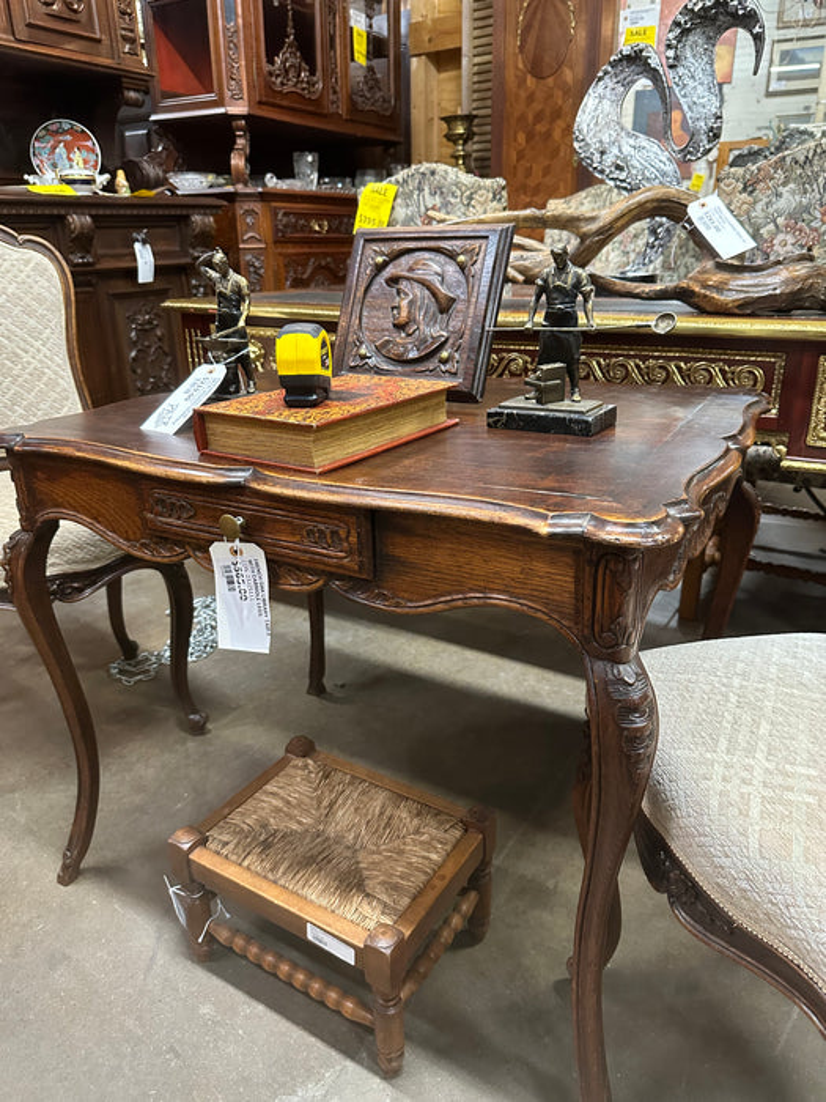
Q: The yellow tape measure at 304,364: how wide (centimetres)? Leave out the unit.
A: 6.2
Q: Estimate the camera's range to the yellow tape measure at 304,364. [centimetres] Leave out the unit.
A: 119.5
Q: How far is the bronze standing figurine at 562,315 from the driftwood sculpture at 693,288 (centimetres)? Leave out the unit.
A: 60.9
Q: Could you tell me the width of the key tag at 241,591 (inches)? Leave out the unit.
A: 2.4
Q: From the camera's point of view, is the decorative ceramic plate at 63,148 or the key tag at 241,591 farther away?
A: decorative ceramic plate
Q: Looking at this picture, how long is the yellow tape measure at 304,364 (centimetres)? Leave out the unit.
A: 9.5
